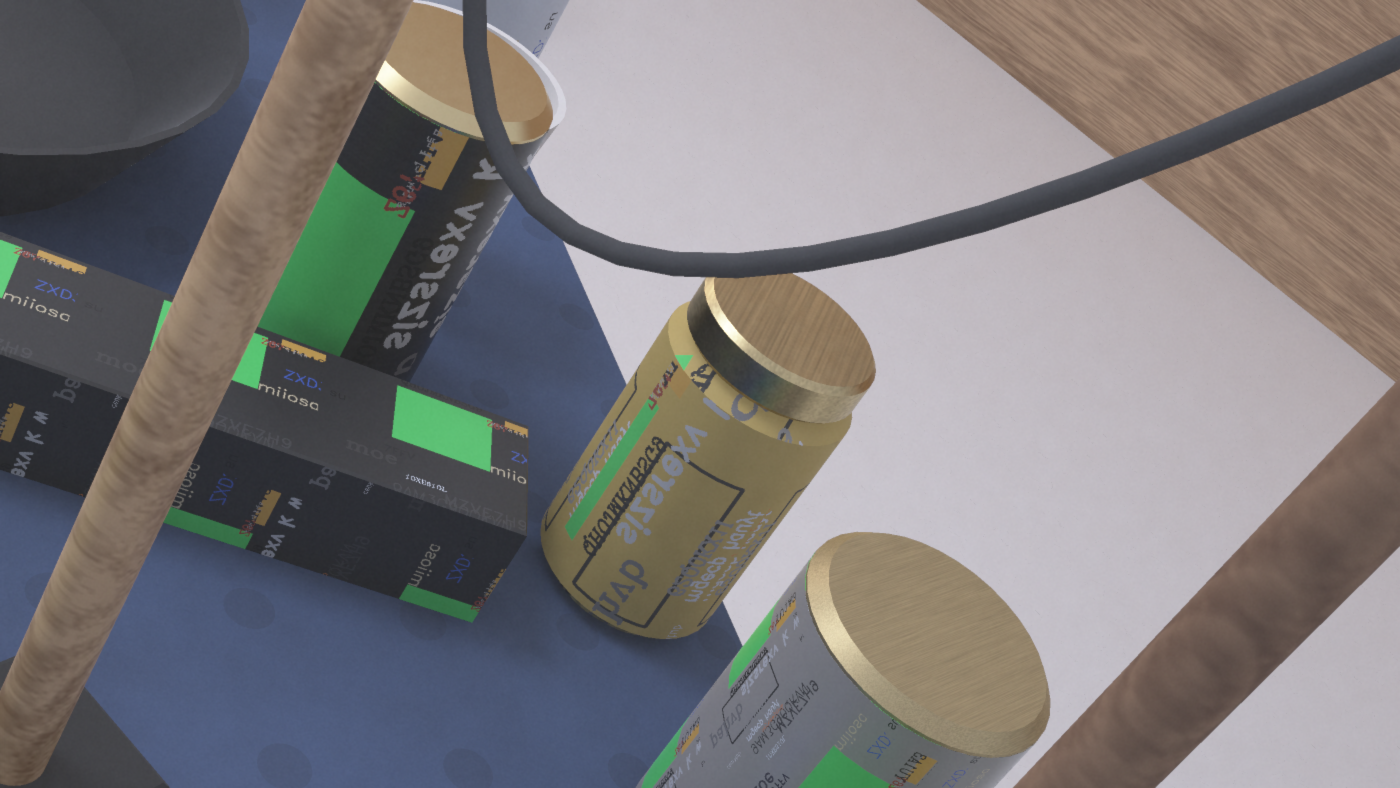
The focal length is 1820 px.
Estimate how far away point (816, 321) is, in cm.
54.9
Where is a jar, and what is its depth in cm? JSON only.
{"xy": [706, 452], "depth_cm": 53.2}
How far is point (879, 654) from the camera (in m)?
0.45
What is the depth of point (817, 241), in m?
2.31
